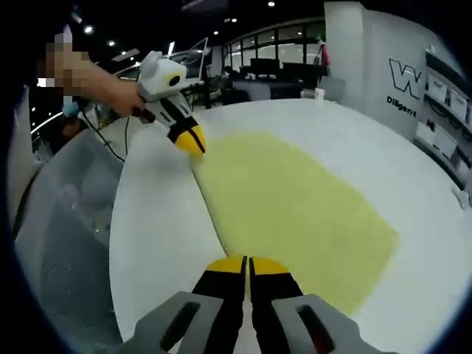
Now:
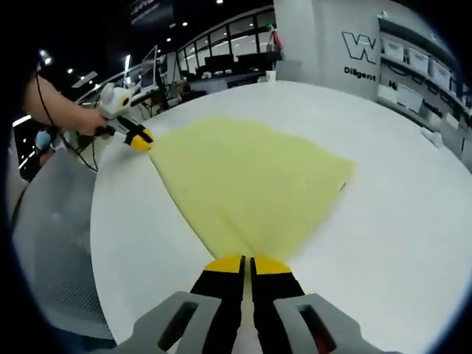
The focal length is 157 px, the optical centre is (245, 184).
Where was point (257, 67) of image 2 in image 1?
[302, 78]
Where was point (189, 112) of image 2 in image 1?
[234, 119]
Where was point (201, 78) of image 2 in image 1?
[245, 78]
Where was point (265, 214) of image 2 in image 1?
[316, 281]
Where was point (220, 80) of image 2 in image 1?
[263, 83]
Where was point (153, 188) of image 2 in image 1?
[193, 216]
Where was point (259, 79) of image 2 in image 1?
[303, 92]
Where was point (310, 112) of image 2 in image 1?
[362, 153]
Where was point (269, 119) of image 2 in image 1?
[324, 155]
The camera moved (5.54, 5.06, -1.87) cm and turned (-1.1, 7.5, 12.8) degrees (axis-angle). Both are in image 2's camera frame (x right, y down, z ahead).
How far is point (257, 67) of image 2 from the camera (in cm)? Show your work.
Match in image 1: (302, 78)
Lens distortion: too large to triangulate
Depth ≈ 232.4 cm
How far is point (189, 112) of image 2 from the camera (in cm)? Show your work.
Match in image 1: (234, 119)
Lens distortion: too large to triangulate
Depth ≈ 50.0 cm
